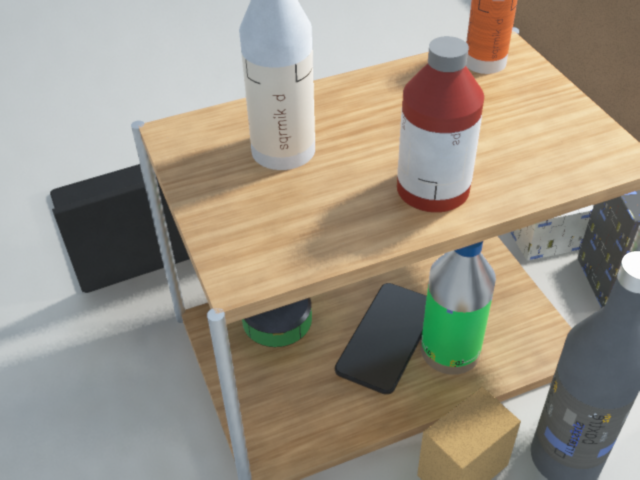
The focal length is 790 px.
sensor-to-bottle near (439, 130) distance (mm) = 622
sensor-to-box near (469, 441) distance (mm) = 769
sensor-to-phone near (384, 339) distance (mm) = 938
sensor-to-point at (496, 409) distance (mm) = 793
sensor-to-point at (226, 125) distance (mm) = 777
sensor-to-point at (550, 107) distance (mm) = 787
